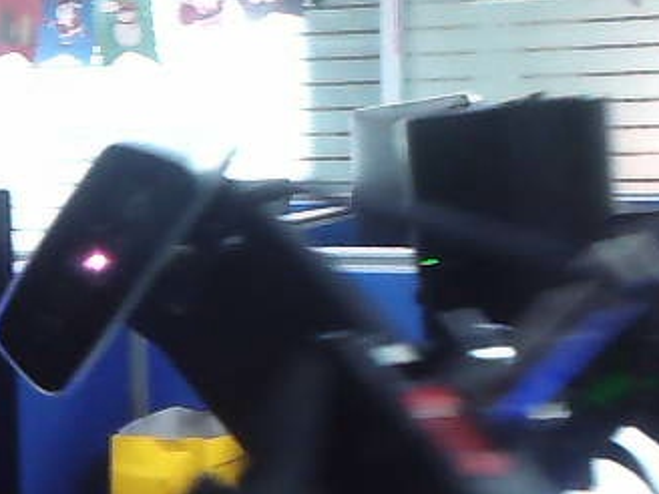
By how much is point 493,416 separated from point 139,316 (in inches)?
3.52

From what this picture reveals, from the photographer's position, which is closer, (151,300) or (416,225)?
(151,300)

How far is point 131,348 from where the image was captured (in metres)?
0.864

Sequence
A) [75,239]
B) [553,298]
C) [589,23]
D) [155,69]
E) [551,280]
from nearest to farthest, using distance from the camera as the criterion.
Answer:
[553,298] < [75,239] < [551,280] < [589,23] < [155,69]

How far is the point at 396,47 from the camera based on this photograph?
204.0 cm

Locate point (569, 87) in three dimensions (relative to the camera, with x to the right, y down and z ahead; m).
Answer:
(0.515, -0.343, 1.924)

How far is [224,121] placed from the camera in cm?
218.8

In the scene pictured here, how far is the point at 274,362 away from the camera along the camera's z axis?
211 mm

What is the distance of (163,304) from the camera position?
0.711 ft

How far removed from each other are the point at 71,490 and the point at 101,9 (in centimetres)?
171.5

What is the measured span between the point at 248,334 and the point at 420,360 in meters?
0.047

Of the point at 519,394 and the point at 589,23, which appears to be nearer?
the point at 519,394

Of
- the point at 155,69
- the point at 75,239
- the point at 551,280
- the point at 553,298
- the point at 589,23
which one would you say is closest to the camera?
the point at 553,298

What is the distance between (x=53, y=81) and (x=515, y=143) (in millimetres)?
2238

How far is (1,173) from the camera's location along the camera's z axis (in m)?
2.394

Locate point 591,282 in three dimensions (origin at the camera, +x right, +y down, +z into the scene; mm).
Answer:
(47, 6, 160)

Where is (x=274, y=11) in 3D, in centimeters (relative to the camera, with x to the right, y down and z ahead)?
(-12.8, -55.0, 213.7)

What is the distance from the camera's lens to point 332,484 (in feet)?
0.584

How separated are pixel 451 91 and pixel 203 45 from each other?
2.009 feet

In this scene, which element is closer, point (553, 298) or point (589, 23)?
point (553, 298)

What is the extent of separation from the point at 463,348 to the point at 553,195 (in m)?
0.080

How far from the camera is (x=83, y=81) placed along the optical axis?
7.554ft

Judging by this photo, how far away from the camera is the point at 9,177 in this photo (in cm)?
238.8
